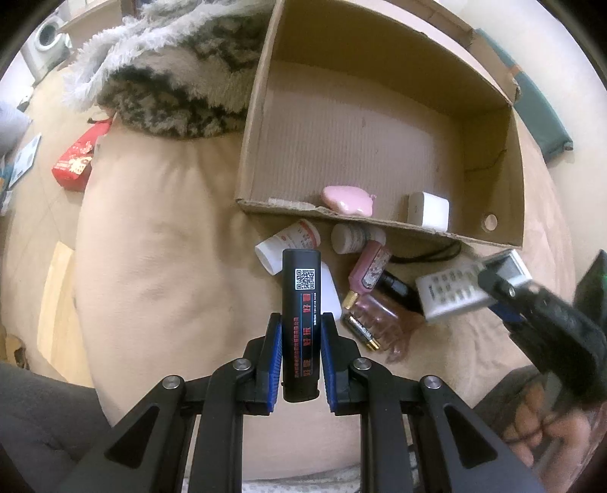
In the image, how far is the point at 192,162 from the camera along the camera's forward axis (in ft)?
0.627

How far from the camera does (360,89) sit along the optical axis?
0.208 m

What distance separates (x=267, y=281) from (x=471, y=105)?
0.320 meters

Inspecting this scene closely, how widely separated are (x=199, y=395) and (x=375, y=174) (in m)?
0.236

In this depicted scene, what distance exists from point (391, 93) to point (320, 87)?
9.2cm

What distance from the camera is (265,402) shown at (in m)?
0.063

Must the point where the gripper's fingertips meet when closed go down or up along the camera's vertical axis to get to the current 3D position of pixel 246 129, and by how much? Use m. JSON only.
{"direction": "up", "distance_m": 0.099}

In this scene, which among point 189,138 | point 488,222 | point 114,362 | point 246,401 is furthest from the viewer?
point 488,222

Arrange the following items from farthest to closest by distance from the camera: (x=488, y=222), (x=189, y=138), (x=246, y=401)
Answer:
1. (x=488, y=222)
2. (x=189, y=138)
3. (x=246, y=401)

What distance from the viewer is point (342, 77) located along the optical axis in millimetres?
201

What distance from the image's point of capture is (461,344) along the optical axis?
0.224 m

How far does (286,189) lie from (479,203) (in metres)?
0.245

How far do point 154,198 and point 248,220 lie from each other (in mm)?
92

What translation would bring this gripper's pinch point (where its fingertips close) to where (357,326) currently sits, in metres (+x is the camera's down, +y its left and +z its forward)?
(0.025, -0.049, 0.064)

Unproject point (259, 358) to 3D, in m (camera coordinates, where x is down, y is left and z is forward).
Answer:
(0.039, 0.016, 0.084)

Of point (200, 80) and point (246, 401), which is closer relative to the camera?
point (246, 401)

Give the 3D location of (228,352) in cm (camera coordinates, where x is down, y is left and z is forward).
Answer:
(7.4, 5.7, 16.8)

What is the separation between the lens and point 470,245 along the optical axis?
10.01 inches

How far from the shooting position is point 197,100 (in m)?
0.166

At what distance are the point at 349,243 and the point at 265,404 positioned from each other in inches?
5.97

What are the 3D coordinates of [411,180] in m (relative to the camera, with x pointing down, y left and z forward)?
(-0.087, -0.124, 0.233)

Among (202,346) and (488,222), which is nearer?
(202,346)

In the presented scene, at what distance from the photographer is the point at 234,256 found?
184 millimetres

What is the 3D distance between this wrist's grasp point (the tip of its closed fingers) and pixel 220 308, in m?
0.077

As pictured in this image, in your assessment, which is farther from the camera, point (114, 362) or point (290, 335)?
point (114, 362)

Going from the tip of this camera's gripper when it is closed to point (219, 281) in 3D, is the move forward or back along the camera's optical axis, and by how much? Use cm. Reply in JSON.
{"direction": "forward", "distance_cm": 4.7}

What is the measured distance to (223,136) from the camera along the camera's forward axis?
0.203 metres
